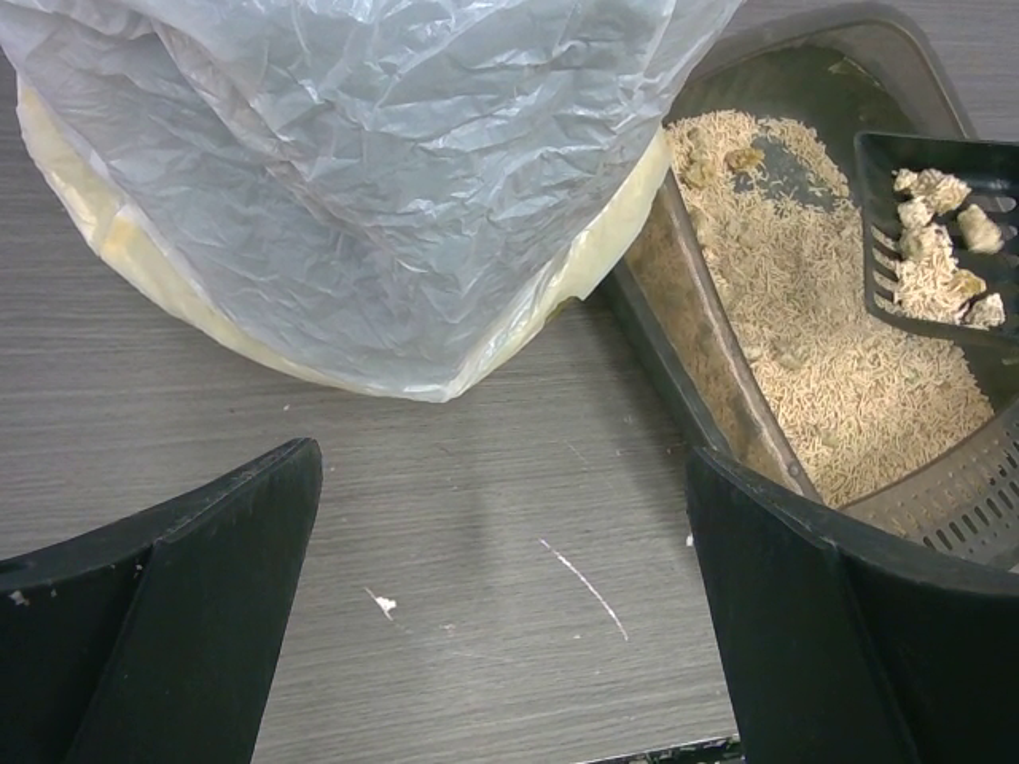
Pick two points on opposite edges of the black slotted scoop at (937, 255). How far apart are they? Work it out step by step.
Real size ~ 9.7 cm
Edge pixels: (937, 139), (937, 336)
Size in the image = 336 - 139 = 197 px
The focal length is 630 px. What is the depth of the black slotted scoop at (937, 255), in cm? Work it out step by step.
Distance from the camera = focal length * real size / size in the image = 630 * 9.7 / 197 = 31.0 cm
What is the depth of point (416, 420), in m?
0.375
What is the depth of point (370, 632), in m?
0.342
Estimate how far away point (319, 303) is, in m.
0.228
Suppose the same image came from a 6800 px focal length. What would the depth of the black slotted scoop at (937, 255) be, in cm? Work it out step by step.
Distance from the camera = focal length * real size / size in the image = 6800 * 9.7 / 197 = 334.8 cm
